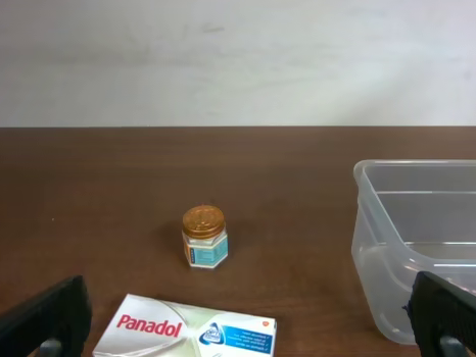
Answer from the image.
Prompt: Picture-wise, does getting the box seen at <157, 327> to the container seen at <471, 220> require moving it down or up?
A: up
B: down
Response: A: up

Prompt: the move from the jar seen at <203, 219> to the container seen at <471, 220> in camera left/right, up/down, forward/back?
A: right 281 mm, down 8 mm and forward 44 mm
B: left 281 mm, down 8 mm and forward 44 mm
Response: A: right 281 mm, down 8 mm and forward 44 mm

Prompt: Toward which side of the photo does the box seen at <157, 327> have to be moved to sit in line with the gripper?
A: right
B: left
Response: A: right

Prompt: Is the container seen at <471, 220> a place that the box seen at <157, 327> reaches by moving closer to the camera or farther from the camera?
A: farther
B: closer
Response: A: farther

